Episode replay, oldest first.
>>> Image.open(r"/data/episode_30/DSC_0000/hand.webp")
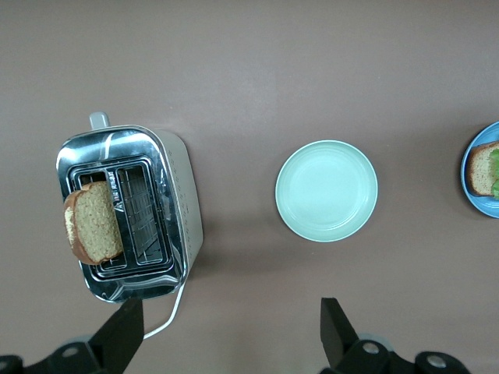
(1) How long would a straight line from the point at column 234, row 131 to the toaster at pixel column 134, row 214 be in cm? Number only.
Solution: 25.2
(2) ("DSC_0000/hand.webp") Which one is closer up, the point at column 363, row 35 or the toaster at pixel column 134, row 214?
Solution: toaster at pixel column 134, row 214
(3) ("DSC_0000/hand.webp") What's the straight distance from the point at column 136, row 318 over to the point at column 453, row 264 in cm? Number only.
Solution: 69.1
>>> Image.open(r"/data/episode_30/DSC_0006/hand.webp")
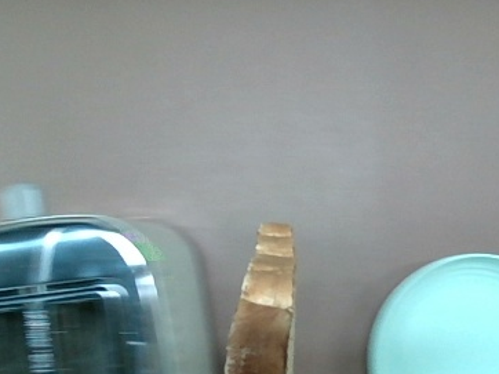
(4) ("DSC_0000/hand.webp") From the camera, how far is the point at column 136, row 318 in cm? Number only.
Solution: 14.2
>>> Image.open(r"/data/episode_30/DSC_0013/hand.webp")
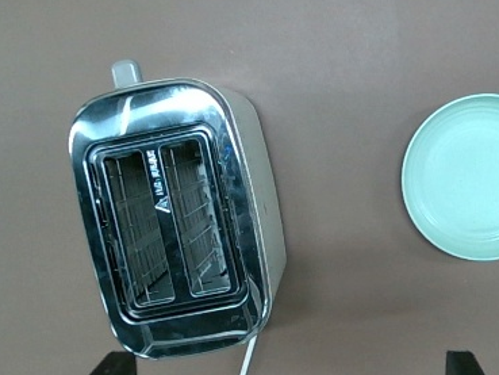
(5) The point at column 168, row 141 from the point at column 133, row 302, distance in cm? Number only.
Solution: 14.8
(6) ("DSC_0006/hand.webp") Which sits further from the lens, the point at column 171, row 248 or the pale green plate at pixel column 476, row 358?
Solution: pale green plate at pixel column 476, row 358
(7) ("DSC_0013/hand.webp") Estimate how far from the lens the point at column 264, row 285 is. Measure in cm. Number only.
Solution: 48.0
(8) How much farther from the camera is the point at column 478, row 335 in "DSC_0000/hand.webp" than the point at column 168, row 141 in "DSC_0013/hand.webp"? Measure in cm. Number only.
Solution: 18.5
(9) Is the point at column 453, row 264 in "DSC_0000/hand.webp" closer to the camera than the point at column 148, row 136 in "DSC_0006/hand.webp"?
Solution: No
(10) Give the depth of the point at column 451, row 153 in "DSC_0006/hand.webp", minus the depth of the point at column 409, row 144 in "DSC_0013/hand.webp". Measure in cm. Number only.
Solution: -10.5
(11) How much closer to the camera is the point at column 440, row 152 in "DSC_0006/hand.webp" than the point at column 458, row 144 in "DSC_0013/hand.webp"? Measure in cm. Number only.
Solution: 9.1
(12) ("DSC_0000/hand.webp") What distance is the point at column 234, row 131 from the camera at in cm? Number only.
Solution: 58.1
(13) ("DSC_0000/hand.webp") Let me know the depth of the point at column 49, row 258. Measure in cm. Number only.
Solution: 61.2
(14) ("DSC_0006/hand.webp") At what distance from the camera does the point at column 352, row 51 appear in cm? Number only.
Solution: 52.7
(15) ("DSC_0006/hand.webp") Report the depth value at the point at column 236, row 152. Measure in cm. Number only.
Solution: 52.8
